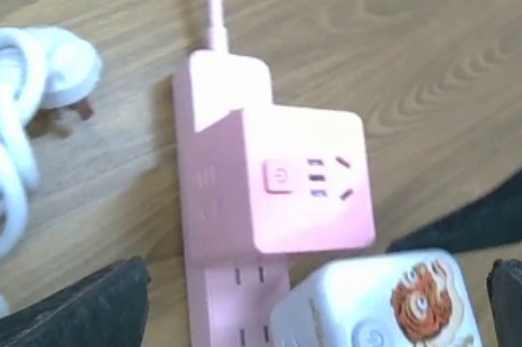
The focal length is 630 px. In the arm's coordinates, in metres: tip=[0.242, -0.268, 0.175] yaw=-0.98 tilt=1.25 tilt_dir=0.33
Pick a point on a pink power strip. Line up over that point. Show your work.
Pink power strip: at (272, 177)
Going straight down, the gripper lands at: (105, 321)
Error right in the picture ≈ 0.031 m
Error up in the picture ≈ 0.049 m
Picture right, in the arm's axes = (cos(yaw), sin(yaw)) = (cos(-0.98), sin(-0.98)) = (0.557, -0.830)
Picture up, in the arm's axes = (-sin(yaw), cos(yaw)) = (0.830, 0.557)
Move = error right × picture right + error up × picture up = 0.031 × (0.557, -0.830) + 0.049 × (0.830, 0.557) = (0.058, 0.002) m
Goal = tip + move = (0.242, -0.268) + (0.058, 0.002) = (0.300, -0.266) m
Distance to move = √(0.058² + 0.002²) = 0.058 m
Lined up already (within 0.02 m)? 0.058 ≥ 0.02, so no
